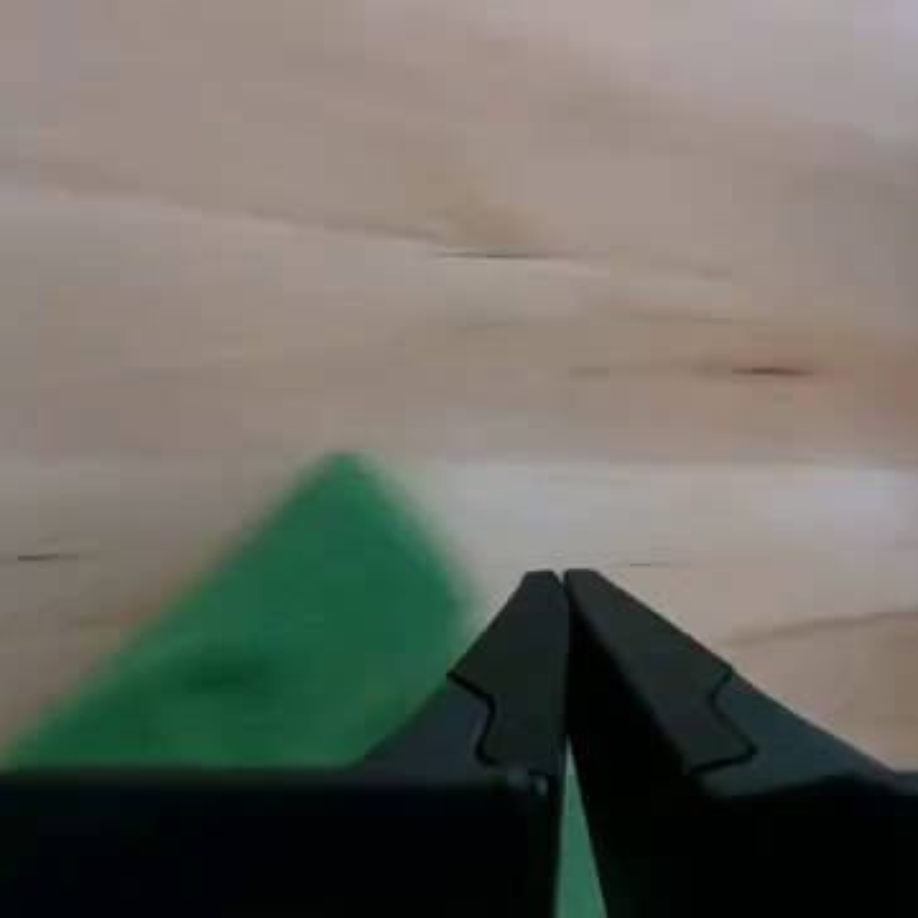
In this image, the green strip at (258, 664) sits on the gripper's left.
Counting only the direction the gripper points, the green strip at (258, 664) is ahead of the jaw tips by 3.8 centimetres.
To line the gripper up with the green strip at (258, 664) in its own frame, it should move 5.5 centimetres to the left and 3.4 centimetres down.
